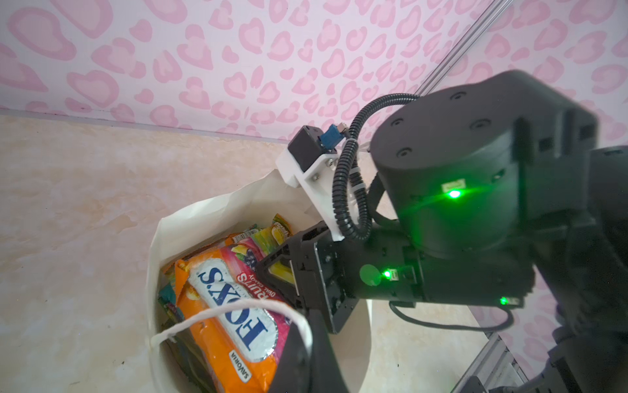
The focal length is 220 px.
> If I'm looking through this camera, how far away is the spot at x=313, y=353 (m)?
0.069 meters
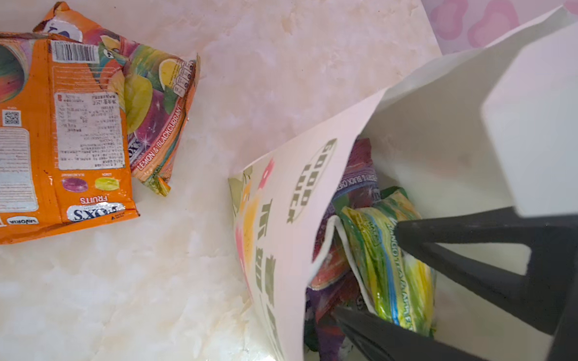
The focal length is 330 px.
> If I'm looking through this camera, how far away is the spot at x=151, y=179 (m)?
0.303 meters
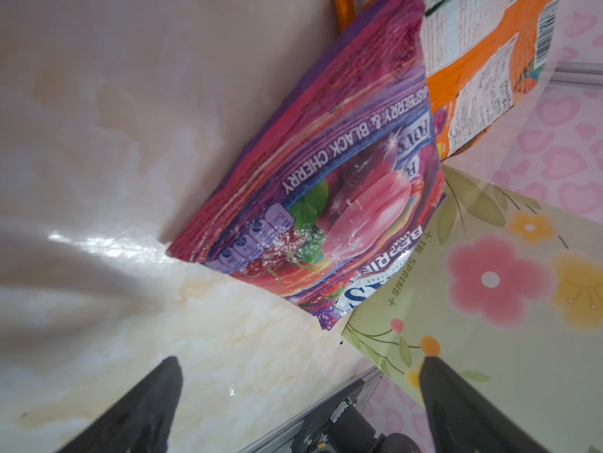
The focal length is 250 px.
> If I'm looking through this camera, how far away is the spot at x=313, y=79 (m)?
0.098 meters
